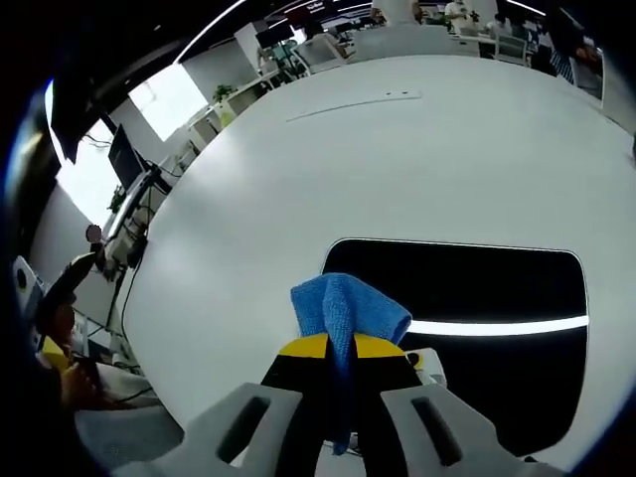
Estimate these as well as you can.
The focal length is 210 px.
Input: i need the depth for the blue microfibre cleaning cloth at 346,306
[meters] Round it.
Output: 0.11
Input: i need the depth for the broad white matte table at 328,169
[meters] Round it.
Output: 0.25
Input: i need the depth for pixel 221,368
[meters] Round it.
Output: 0.15
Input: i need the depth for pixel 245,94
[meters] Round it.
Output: 3.38
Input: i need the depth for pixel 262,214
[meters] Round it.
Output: 0.25
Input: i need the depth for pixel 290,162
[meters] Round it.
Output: 0.29
